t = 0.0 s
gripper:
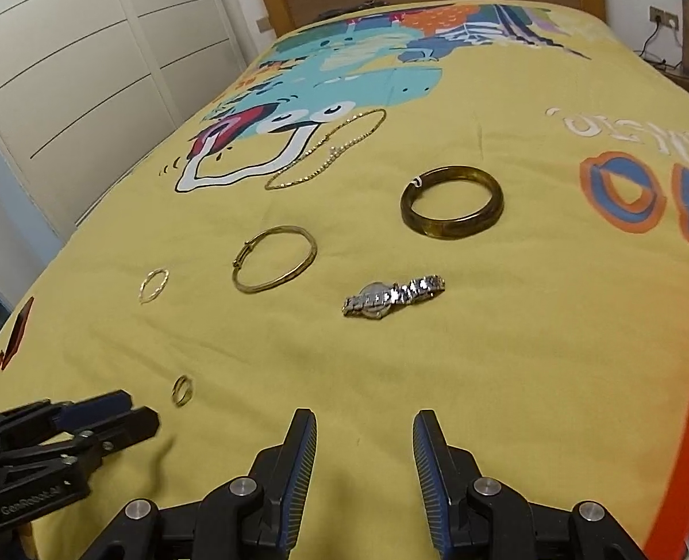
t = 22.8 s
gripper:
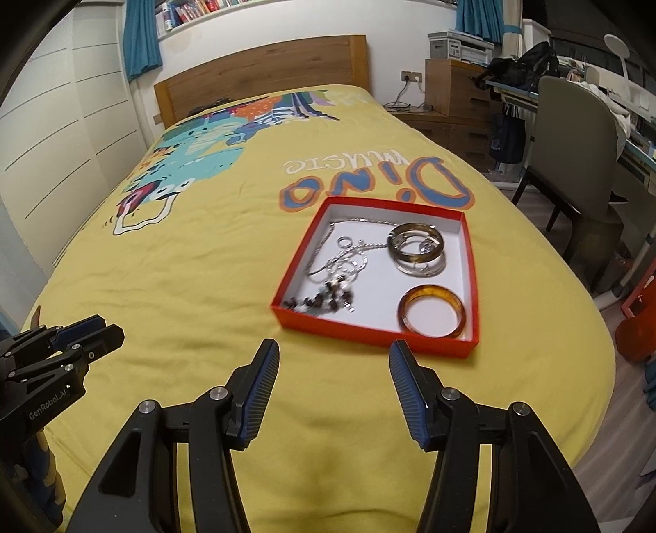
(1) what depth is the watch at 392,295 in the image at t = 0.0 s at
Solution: approx. 8.1 in
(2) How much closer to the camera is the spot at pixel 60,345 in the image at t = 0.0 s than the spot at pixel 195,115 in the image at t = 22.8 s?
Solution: 34.5 in
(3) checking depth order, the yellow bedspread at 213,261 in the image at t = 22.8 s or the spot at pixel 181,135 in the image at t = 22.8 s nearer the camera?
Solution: the yellow bedspread at 213,261 in the image at t = 22.8 s
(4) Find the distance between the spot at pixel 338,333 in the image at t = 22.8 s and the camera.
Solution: approx. 9.4 in
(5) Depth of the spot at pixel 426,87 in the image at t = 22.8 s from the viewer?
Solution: approx. 55.1 in
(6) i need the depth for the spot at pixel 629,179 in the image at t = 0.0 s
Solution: approx. 8.6 in
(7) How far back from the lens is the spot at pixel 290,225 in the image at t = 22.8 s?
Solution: approx. 14.9 in
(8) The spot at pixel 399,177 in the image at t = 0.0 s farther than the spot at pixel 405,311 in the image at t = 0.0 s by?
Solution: approx. 3.7 in
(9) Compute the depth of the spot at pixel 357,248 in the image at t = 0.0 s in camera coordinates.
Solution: approx. 9.7 in
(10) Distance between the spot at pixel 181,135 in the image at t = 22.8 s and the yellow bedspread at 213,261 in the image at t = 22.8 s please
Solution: approx. 52.1 in
